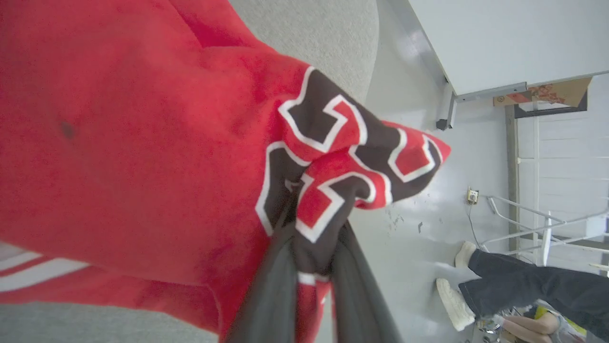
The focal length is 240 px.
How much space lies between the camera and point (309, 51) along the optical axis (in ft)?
0.72

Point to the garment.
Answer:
(119,142)

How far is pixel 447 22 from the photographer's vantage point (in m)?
0.90

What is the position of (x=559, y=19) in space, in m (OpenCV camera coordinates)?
(0.873, -0.516, 0.747)

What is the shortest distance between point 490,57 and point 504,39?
3.70 inches

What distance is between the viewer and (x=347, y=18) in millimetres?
265

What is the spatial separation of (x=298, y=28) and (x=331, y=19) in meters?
0.06

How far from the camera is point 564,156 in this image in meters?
2.24

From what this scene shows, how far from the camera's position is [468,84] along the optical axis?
113.3 cm

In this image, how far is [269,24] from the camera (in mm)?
186

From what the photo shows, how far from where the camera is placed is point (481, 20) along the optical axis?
84.8cm

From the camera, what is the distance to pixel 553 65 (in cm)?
90.1

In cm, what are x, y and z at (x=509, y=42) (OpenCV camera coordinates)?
(79.8, -49.9, 88.2)
